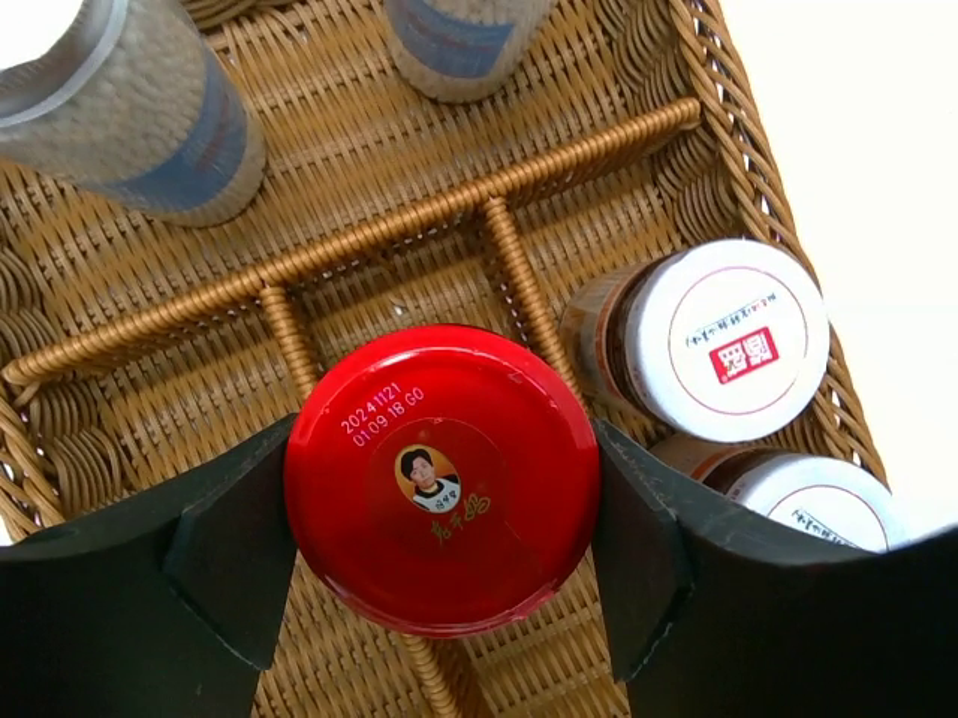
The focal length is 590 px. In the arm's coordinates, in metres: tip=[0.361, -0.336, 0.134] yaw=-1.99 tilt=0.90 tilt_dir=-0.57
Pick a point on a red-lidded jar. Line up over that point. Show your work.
Red-lidded jar: at (443, 452)
Where the gripper would land: (446, 430)
Error right in the picture ≈ -0.005 m
Error up in the picture ≈ 0.000 m
Picture right, in the arm's axes = (cos(yaw), sin(yaw)) = (cos(-1.99), sin(-1.99)) = (-0.407, -0.913)
Picture up, in the arm's axes = (-sin(yaw), cos(yaw)) = (0.913, -0.407)
Move = error right × picture right + error up × picture up = -0.005 × (-0.407, -0.913) + 0.000 × (0.913, -0.407) = (0.002, 0.005) m
New position = tip + move = (0.361, -0.336) + (0.002, 0.005) = (0.363, -0.331) m
Length of the move = √(0.002² + 0.005²) = 0.005 m
Lined up to begin with (within 0.02 m)? 0.005 < 0.02, so yes
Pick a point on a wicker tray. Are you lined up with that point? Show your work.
Wicker tray: at (157, 340)
Where the gripper would land: (446, 430)
Error right in the picture ≈ -0.094 m
Error up in the picture ≈ 0.026 m
Picture right, in the arm's axes = (cos(yaw), sin(yaw)) = (cos(-1.99), sin(-1.99)) = (-0.407, -0.913)
Picture up, in the arm's axes = (-sin(yaw), cos(yaw)) = (0.913, -0.407)
Move = error right × picture right + error up × picture up = -0.094 × (-0.407, -0.913) + 0.026 × (0.913, -0.407) = (0.062, 0.075) m
New position = tip + move = (0.361, -0.336) + (0.062, 0.075) = (0.423, -0.261) m
Length of the move = √(0.062² + 0.075²) = 0.097 m
Lined up (within 0.02 m)? 0.097 ≥ 0.02, so no
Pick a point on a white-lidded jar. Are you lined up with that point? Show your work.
White-lidded jar: at (707, 337)
Where the gripper would land: (446, 430)
Error right in the picture ≈ 0.079 m
Error up in the picture ≈ 0.026 m
Picture right, in the arm's axes = (cos(yaw), sin(yaw)) = (cos(-1.99), sin(-1.99)) = (-0.407, -0.913)
Picture up, in the arm's axes = (-sin(yaw), cos(yaw)) = (0.913, -0.407)
Move = error right × picture right + error up × picture up = 0.079 × (-0.407, -0.913) + 0.026 × (0.913, -0.407) = (-0.008, -0.083) m
New position = tip + move = (0.361, -0.336) + (-0.008, -0.083) = (0.353, -0.419) m
Length of the move = √((-0.008)² + (-0.083)²) = 0.083 m
Lined up (within 0.02 m)? 0.083 ≥ 0.02, so no
